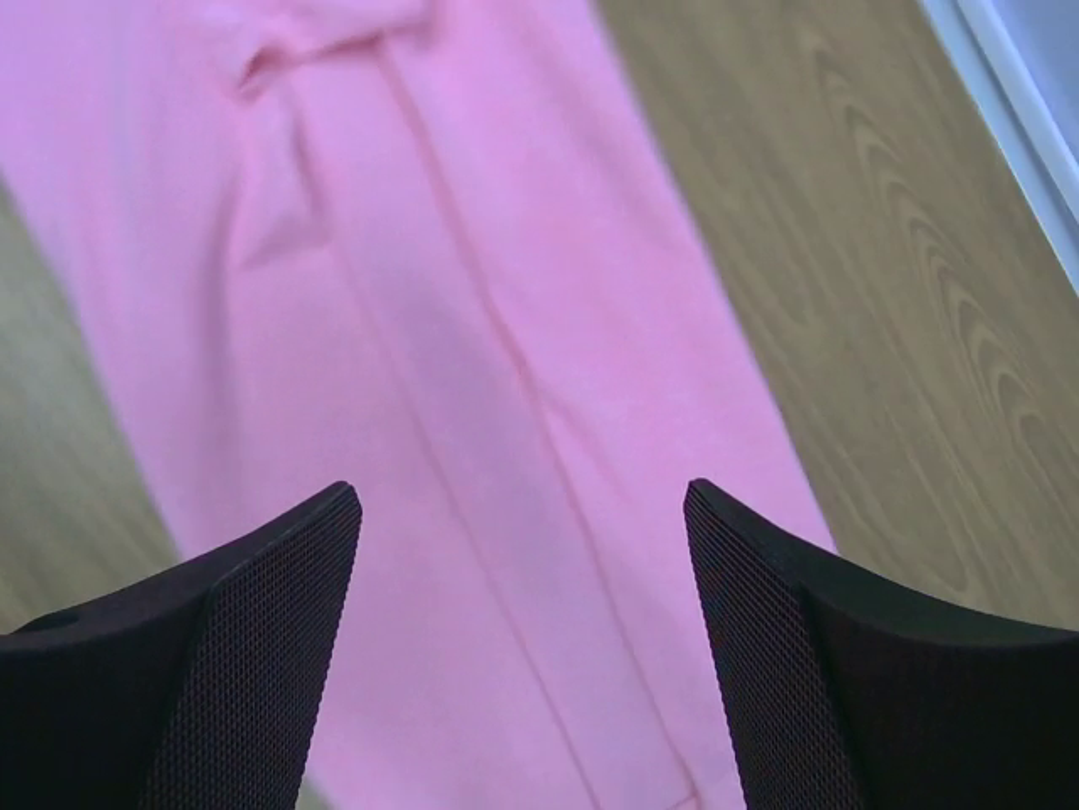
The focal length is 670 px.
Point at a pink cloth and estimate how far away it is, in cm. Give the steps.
Location: (373, 243)
Opposite edges: (159, 503), (702, 251)
Span in the image = √((702 - 159)² + (503 - 251)²) = 599 px
Real span ≈ 24.3 cm
Depth = focal length × real span / span in the image = 670 × 24.3 / 599 = 27.2 cm
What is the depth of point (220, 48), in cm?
25.1
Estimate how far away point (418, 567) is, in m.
0.267
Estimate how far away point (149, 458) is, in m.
0.246
